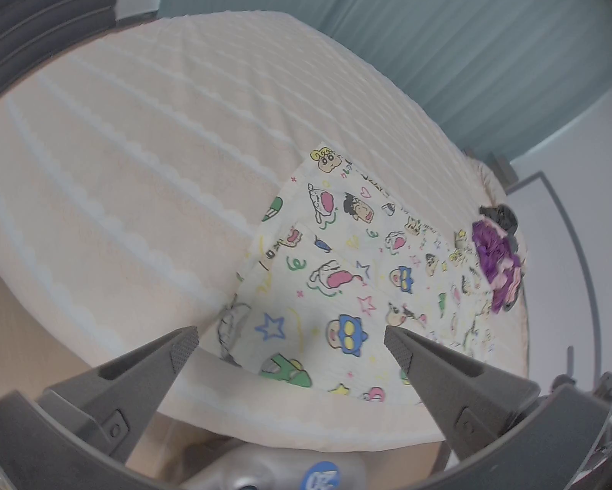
Okay, how far behind pixel x=318, y=350 does pixel x=374, y=354 sit? Roughly is fine. Say it as you would aloud.
three centimetres
Does pixel x=276, y=347 lie beyond 30 centimetres of the camera? Reply YES or NO.
NO
Pixel x=164, y=108 — depth? Roughly is fine. Say it as you would aloud.
nineteen centimetres
Are the camera and pixel x=197, y=399 separated by more than 5.9 centimetres? Reply YES or NO.
YES
distance camera pixel x=170, y=373
Roughly is fine. Say it as you would aloud.
six centimetres
How far back from the lens is pixel x=329, y=361? Roughly is fine. Say it as you would aloud.
seventeen centimetres
